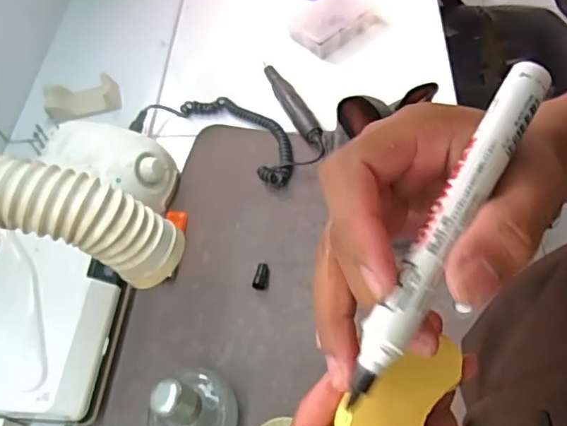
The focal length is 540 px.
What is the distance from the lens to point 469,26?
4.187ft

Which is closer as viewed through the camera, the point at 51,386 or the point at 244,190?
the point at 51,386

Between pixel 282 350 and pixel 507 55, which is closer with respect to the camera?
pixel 282 350

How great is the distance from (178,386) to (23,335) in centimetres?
16.7

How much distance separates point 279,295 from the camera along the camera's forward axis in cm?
58.4

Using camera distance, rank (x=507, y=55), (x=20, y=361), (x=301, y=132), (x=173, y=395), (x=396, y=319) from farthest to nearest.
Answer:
(x=507, y=55)
(x=301, y=132)
(x=20, y=361)
(x=173, y=395)
(x=396, y=319)

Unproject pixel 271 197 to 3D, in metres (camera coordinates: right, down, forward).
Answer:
(-0.013, -0.020, 0.639)

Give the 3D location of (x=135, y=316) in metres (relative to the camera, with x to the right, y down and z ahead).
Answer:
(-0.150, 0.103, 0.579)

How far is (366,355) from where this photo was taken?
0.596 feet

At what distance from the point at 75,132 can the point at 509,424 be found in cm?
51.3

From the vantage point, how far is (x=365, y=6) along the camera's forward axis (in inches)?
30.78

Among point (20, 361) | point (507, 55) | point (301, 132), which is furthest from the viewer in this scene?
point (507, 55)

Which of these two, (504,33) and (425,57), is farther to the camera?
(504,33)

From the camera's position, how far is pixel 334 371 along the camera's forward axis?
0.672ft

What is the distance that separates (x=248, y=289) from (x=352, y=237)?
1.367ft

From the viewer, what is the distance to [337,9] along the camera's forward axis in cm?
75.6

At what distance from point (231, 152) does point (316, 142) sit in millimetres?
107

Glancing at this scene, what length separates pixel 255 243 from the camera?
0.62 m

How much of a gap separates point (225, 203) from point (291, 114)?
14.4cm

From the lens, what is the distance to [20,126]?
0.75 m

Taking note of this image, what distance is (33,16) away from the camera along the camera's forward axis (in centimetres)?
100.9

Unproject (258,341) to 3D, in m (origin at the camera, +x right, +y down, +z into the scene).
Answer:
(-0.024, 0.126, 0.564)

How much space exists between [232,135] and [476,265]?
550 mm
